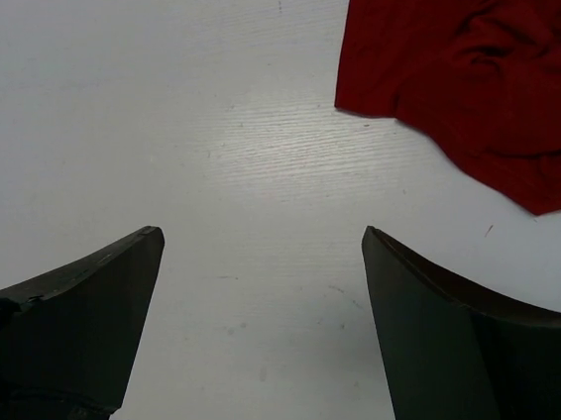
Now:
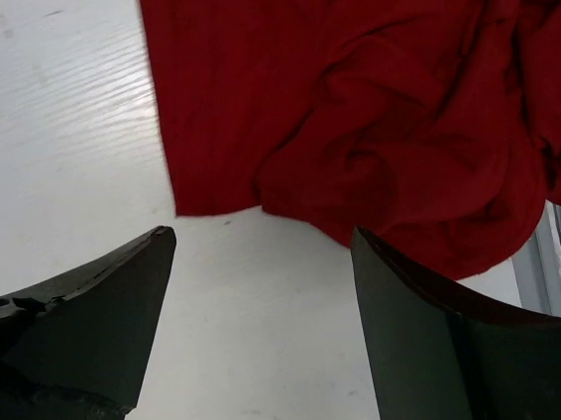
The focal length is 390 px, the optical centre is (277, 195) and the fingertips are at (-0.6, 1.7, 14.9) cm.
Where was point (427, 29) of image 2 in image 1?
out of view
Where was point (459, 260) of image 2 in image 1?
[547, 193]
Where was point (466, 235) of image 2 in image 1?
[556, 170]
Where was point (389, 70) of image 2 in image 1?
[515, 16]
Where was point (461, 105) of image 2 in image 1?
out of view
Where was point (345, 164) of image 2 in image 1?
[468, 66]
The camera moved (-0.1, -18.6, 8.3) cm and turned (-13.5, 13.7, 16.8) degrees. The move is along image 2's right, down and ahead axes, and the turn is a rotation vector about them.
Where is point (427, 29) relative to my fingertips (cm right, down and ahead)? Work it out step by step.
Same point in image 1: out of view, so can't triangulate
Depth ≈ 20.9 cm
Right of the camera = (x - centre x) · depth / focal length = (427 - 277) · 20.9 / 390 = 8.0 cm
Down from the camera = (y - centre y) · depth / focal length = (29 - 195) · 20.9 / 390 = -8.9 cm
From the fingertips = (right, down, depth) - fingertips = (8.0, -8.9, 20.9) - (-0.6, 1.7, 14.9) = (8.6, -10.6, 6.0) cm
Would the fingertips close on that exact spot? no
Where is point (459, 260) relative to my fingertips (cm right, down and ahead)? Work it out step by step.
Same point in image 1: (547, 193)
Lens distortion: small
Corrected for the turn = (547, 193) rotated by (13.5, -13.7, -16.8) degrees = (413, 46)
Disparity in y = 46 - 260 = -214 px
Pixels from centre = 46 - 195 = -149 px
Depth = (focal length · move down - pixels from centre · move ahead) / disparity = (390 · (-18.6) - (-149) · 8.3) / (-214) = (-7254 - (-1236.7)) / (-214) = -6017.3 / (-214) = 28.1 cm
Right of the camera = (x - centre x) · depth / focal length = (459 - 277) · 28.1 / 390 = 13.1 cm
Down from the camera = (y - centre y) · depth / focal length = (260 - 195) · 28.1 / 390 = 4.7 cm
From the fingertips = (right, down, depth) - fingertips = (13.1, 4.7, 28.1) - (-0.6, 1.7, 14.9) = (13.7, 3.0, 13.2) cm
Would the fingertips close on that exact spot? no
